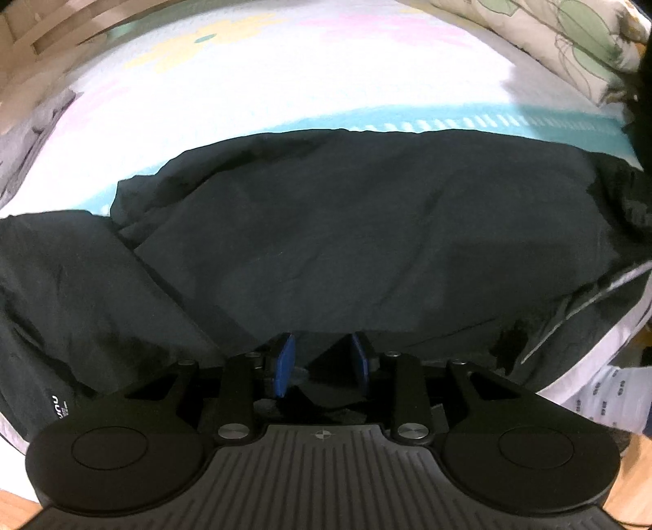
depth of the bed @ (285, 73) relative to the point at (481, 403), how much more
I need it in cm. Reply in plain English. The gap is 24 centimetres.
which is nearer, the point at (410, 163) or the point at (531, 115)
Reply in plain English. the point at (410, 163)
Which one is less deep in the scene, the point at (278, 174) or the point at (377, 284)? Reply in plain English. The point at (377, 284), by the look of it.
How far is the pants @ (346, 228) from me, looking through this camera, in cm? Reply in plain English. About 15 centimetres from the camera.
